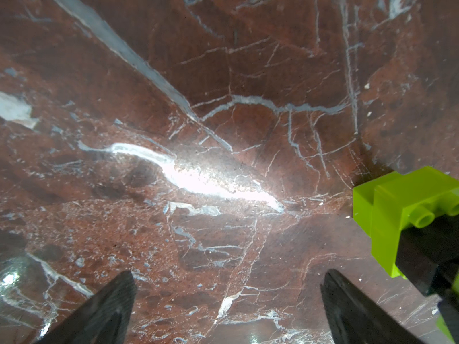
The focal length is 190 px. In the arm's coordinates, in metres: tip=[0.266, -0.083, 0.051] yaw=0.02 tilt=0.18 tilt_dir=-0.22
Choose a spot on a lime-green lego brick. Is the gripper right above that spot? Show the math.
Lime-green lego brick: at (362, 192)
Spot straight below the gripper: (218, 218)
Gap right in the picture ≈ 0.096 m
Gap up in the picture ≈ 0.015 m
Picture right, in the arm's axes = (cos(yaw), sin(yaw)) = (cos(0.02), sin(0.02)) = (1.000, 0.020)
Picture up, in the arm's axes = (-sin(yaw), cos(yaw)) = (-0.020, 1.000)
Move = gap right × picture right + gap up × picture up = 0.096 × (1.000, 0.020) + 0.015 × (-0.020, 1.000) = (0.096, 0.017) m
Goal = tip + move = (0.266, -0.083) + (0.096, 0.017) = (0.362, -0.066) m
Distance to move = √(0.096² + 0.017²) = 0.097 m
Lined up (within 0.02 m)? 0.097 ≥ 0.02, so no
